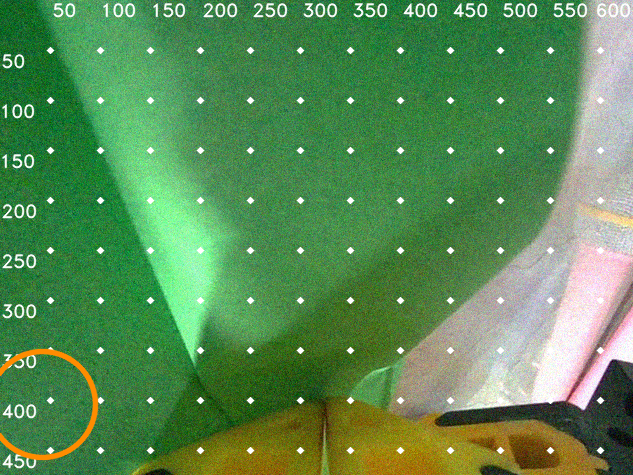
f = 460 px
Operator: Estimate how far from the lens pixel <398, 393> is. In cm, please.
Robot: Depth: 12 centimeters.
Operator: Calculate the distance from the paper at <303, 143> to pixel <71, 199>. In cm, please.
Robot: Roughly 3 centimeters in a straight line.
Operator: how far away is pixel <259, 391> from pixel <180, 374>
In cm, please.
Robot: Around 2 centimeters.
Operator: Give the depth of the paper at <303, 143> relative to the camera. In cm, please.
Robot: Roughly 6 centimeters from the viewpoint.
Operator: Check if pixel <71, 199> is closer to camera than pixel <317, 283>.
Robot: Yes
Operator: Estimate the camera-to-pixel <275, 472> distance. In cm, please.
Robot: 7 centimeters.
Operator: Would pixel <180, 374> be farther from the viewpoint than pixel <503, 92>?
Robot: No
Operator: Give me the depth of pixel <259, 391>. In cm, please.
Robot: Roughly 8 centimeters.
